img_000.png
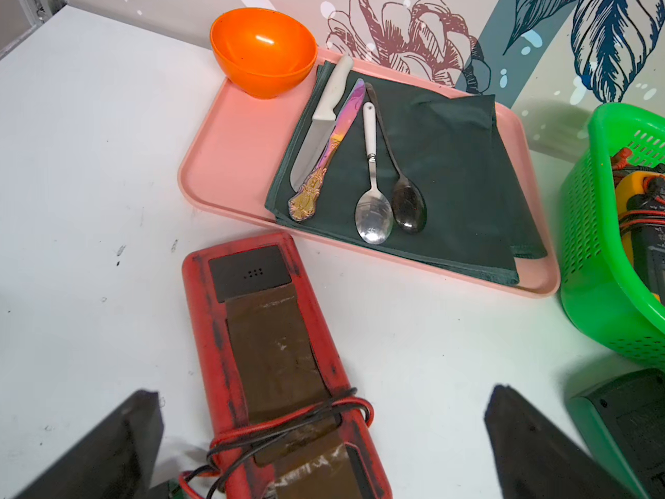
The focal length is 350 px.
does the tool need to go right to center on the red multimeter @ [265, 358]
no
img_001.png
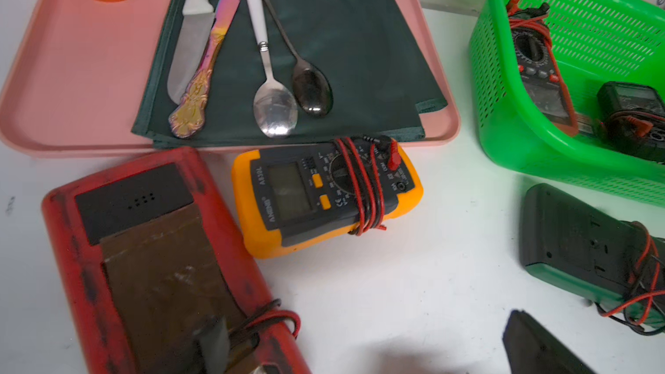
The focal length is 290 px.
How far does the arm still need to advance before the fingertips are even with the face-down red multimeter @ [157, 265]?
61 mm more.
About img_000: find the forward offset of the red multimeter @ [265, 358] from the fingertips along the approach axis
Something like 94 mm.
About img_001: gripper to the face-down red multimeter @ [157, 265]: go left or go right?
It's left for the face-down red multimeter @ [157, 265].
